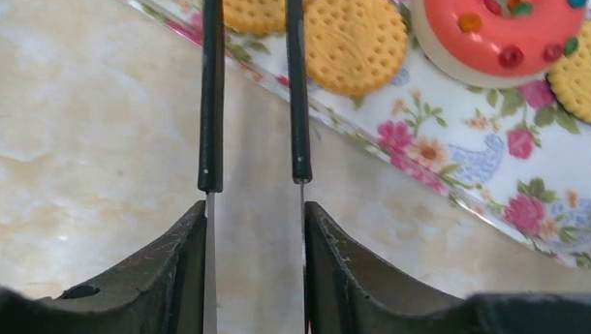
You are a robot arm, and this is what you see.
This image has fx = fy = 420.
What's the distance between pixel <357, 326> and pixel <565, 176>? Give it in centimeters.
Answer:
about 17 centimeters
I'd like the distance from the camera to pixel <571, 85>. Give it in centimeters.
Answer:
about 19 centimeters
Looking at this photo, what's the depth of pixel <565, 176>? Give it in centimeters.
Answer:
about 19 centimeters
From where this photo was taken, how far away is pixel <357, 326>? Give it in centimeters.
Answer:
about 7 centimeters
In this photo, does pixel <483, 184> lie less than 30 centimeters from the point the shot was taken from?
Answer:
yes
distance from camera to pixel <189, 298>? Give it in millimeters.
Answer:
about 96 millimeters
